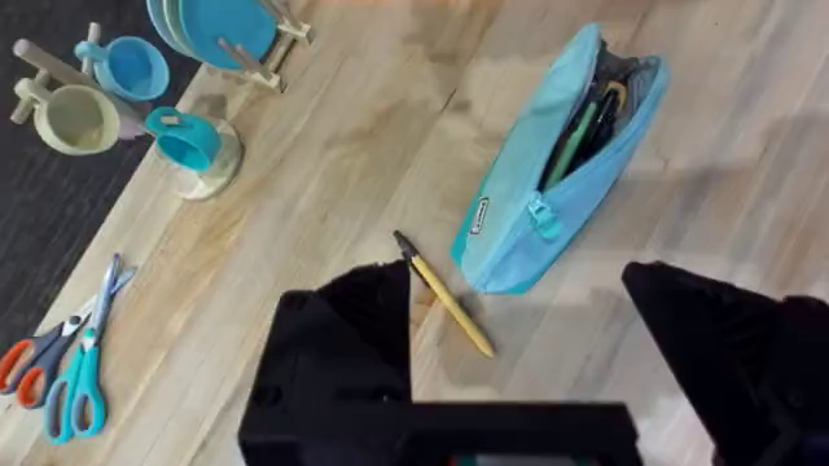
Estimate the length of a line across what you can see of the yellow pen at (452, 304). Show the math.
Real size ≈ 14.7 cm
Edges: (394, 232), (493, 355)
Apparent size = √((493 - 394)² + (355 - 232)²) = 158 px
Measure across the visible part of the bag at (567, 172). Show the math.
Real size ≈ 9.1 cm
Edges: (508, 135), (604, 196)
Apparent size = √((604 - 508)² + (196 - 135)²) = 114 px
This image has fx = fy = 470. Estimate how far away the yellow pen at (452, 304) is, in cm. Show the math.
Distance = focal length · real size / apparent size = 470 · 14.7 / 158 = 43.7 cm
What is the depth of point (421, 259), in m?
0.447
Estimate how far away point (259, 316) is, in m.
0.488
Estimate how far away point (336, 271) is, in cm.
47.6
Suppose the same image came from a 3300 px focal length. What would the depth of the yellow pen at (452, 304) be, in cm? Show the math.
Distance = focal length · real size / apparent size = 3300 · 14.7 / 158 = 307.0 cm
